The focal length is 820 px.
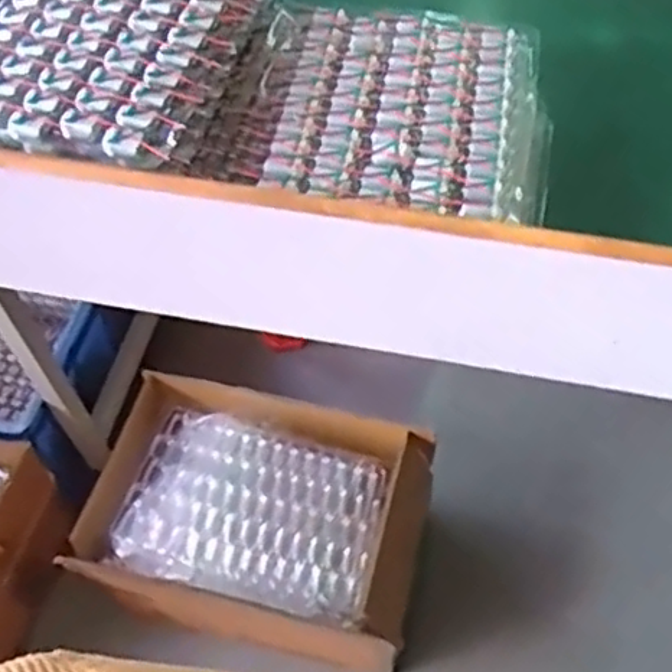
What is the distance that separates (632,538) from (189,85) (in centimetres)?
105.8

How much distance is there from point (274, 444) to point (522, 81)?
630 millimetres

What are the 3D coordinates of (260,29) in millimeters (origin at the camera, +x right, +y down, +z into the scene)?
(-64, -261, 686)

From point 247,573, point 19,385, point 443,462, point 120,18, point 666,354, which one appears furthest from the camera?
point 443,462

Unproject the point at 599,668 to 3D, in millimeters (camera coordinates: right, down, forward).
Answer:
(416, 524, 1294)

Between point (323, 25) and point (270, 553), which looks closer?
point (323, 25)

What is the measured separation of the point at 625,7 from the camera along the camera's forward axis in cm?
84.5

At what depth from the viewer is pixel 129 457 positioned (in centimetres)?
108.1

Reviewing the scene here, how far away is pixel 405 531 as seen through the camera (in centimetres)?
113.3

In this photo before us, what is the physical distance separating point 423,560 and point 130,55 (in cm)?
104.2

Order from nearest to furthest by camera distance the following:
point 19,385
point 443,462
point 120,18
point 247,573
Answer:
point 120,18, point 247,573, point 19,385, point 443,462

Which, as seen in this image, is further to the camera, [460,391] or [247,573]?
[460,391]

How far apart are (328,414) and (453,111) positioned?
2.017 feet

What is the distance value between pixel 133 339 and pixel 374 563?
0.557 metres

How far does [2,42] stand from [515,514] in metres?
1.073

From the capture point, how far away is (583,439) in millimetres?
1334

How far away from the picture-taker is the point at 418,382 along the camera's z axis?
4.546 ft

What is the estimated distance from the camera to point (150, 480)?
1.066 meters

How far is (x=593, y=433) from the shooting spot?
1.329 m

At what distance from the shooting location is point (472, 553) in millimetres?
1390

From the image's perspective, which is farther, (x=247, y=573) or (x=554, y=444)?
(x=554, y=444)

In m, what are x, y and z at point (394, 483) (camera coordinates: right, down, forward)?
(0.078, 0.194, 1.081)

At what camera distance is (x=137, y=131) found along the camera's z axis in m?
0.549
